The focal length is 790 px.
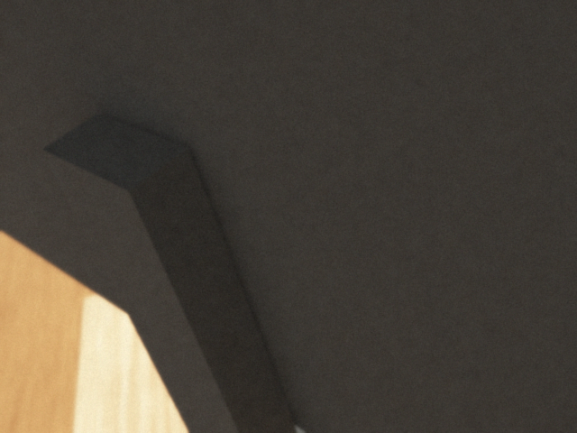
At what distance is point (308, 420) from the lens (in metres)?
0.33

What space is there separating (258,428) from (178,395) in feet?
0.15

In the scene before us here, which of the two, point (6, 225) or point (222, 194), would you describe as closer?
point (222, 194)

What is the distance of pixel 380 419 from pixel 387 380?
1.15 inches

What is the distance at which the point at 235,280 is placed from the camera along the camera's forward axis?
0.952 feet

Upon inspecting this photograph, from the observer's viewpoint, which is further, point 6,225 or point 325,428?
point 6,225

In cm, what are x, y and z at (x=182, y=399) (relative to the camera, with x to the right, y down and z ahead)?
(-4.7, 8.0, 34.9)

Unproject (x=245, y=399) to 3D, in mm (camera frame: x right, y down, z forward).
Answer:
(-17, 73, 314)

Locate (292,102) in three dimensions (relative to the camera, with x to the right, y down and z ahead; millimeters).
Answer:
(1, -29, 202)

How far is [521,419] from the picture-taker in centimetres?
21.5

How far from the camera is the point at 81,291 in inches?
68.22

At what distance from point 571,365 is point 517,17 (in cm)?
8.8

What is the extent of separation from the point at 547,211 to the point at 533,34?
0.04 meters

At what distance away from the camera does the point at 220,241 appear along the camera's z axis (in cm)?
27.9

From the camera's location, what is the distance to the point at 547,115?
147 mm

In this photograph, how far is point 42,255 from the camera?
49.0 cm

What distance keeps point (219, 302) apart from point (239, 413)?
54 millimetres

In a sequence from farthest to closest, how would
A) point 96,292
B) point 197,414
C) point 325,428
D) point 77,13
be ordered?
point 96,292
point 197,414
point 325,428
point 77,13

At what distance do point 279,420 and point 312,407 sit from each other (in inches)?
0.87

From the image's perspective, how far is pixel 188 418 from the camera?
0.36 meters

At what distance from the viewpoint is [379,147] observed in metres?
0.19

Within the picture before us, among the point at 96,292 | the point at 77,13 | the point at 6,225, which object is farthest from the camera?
the point at 6,225
